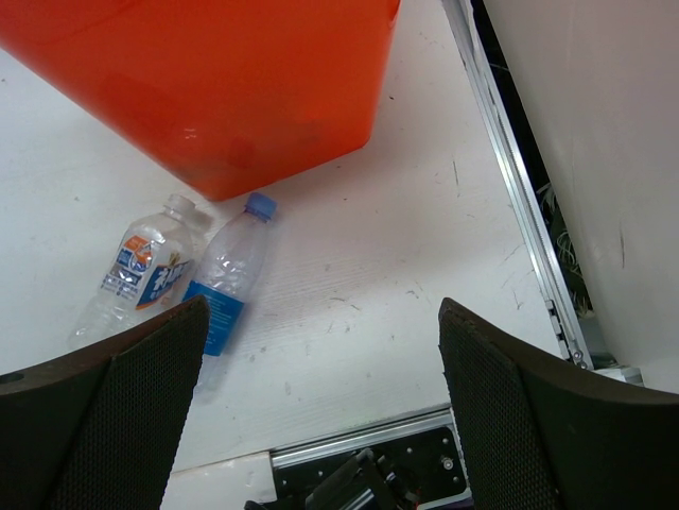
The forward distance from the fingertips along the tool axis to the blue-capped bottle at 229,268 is 7.7in.
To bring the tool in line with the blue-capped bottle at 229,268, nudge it left.
